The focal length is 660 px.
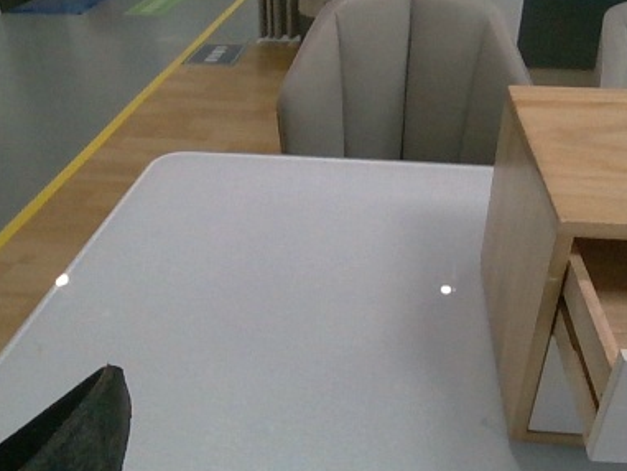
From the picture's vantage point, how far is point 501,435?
53.6 cm

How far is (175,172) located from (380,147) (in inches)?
15.65

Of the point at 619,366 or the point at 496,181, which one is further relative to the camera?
the point at 496,181

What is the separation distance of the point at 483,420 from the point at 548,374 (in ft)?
0.321

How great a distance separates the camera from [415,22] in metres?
1.098

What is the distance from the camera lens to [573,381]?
1.321 ft

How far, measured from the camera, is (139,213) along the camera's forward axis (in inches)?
34.07

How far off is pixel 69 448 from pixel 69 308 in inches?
25.60

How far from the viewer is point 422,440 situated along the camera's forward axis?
0.533 metres

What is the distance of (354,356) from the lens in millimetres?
624

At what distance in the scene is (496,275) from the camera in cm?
63.7

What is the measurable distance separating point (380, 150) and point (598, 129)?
0.673 meters

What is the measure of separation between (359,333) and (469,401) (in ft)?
0.434

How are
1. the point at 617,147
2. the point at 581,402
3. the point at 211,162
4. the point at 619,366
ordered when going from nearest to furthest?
the point at 619,366
the point at 581,402
the point at 617,147
the point at 211,162

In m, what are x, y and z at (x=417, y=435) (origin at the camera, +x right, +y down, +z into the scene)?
(0.086, 0.166, 0.537)

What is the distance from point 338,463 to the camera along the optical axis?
515 millimetres

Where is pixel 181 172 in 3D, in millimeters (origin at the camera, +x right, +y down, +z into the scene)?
(-194, -93, 977)

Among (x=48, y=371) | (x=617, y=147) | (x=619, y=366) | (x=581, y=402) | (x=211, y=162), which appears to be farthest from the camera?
(x=211, y=162)

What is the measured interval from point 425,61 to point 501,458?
769 mm

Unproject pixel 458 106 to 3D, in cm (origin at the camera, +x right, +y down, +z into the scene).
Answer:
(24.8, -22.0, 112.6)

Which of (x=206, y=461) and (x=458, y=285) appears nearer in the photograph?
(x=206, y=461)

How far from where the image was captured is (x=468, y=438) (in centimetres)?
53.3

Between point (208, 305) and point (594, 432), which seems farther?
point (208, 305)
